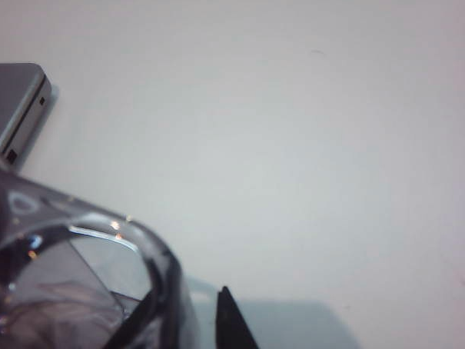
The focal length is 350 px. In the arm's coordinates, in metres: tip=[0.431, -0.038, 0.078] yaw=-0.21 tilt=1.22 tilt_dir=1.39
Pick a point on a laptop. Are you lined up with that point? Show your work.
Laptop: pixel (11, 91)
Where the gripper would land if lowered straight down: (210, 343)
Gap right in the picture ≈ -0.120 m
Gap up in the picture ≈ 0.126 m
Picture right, in the arm's axes = (cos(yaw), sin(yaw)) = (cos(-0.21), sin(-0.21)) = (0.978, -0.208)
Picture up, in the arm's axes = (-sin(yaw), cos(yaw)) = (0.208, 0.978)
Move = gap right × picture right + gap up × picture up = -0.120 × (0.978, -0.208) + 0.126 × (0.208, 0.978) = (-0.091, 0.148) m
Goal = tip + move = (0.431, -0.038) + (-0.091, 0.148) = (0.340, 0.110) m
Distance to move = √((-0.091)² + 0.148²) = 0.174 m
Lined up (within 0.02 m)? 0.174 ≥ 0.02, so no
